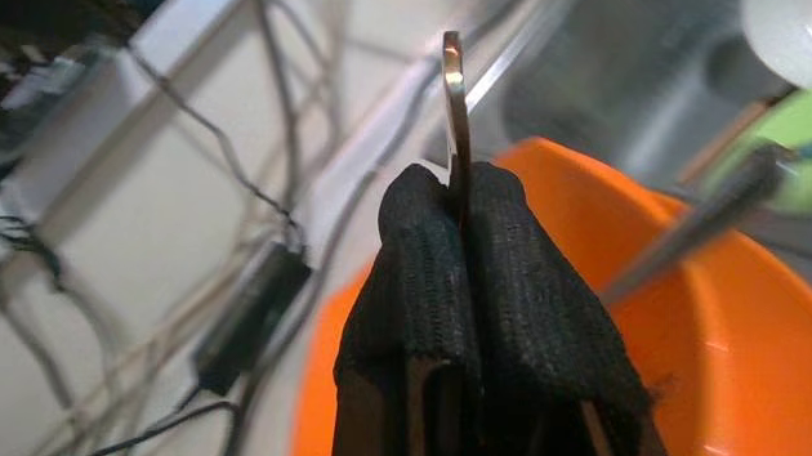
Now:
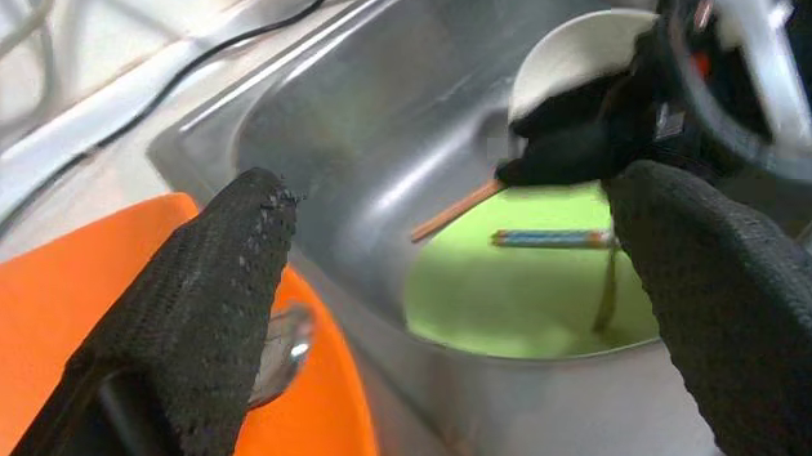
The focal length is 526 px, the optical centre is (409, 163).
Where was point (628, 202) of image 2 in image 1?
on the gripper
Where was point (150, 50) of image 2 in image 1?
[394, 77]
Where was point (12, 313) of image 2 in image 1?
hidden
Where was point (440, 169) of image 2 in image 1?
[685, 112]
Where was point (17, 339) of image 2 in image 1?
hidden
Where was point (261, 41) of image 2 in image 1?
[477, 43]
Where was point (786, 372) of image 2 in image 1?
on the gripper
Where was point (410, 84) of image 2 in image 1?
[633, 37]
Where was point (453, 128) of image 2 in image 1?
[686, 69]
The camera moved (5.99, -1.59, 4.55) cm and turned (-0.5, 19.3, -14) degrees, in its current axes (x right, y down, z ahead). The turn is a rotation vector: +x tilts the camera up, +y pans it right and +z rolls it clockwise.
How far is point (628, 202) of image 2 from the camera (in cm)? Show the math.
Same point in image 1: it moves with the camera, so can't triangulate
Estimated depth ~ 9.6 cm
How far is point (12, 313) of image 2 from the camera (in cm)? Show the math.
Same point in image 1: hidden, so can't triangulate
Estimated depth ~ 22.1 cm
